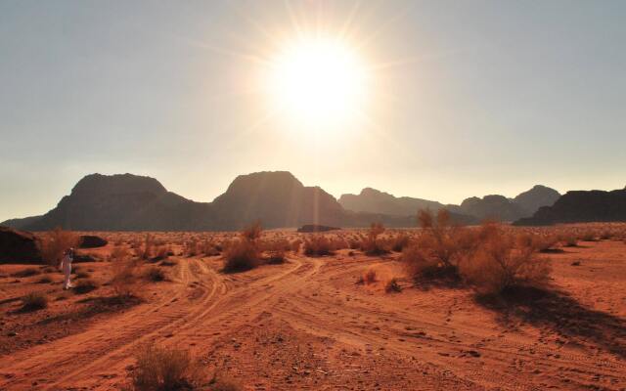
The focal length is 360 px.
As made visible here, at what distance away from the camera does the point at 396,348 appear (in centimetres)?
744

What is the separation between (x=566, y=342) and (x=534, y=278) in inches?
188

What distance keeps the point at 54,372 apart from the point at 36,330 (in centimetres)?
358

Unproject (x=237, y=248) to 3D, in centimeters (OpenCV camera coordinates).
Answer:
(-473, 332, 2256)

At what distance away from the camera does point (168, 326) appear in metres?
9.17

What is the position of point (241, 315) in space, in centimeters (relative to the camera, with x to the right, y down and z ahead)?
(-209, 348, 1050)

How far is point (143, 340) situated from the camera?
26.3 ft

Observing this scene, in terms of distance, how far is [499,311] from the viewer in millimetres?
9852

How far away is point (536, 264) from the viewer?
1227 centimetres

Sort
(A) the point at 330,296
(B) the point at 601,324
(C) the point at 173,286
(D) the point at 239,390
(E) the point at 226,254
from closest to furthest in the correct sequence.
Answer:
(D) the point at 239,390 < (B) the point at 601,324 < (A) the point at 330,296 < (C) the point at 173,286 < (E) the point at 226,254

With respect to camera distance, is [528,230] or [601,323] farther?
[528,230]

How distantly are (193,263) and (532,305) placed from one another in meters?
20.5

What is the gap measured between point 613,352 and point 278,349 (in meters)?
6.26

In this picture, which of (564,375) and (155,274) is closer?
(564,375)

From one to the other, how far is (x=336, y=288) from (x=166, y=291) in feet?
22.3

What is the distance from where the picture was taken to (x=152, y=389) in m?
5.24

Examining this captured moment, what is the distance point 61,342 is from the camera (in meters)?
8.04

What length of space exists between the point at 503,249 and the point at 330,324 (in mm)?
6390

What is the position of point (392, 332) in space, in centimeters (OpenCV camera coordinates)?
(189, 326, 858)

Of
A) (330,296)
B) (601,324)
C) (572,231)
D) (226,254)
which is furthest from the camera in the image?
(572,231)

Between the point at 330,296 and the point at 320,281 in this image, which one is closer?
the point at 330,296

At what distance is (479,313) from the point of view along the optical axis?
988 cm

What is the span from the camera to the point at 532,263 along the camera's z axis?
11.8 m
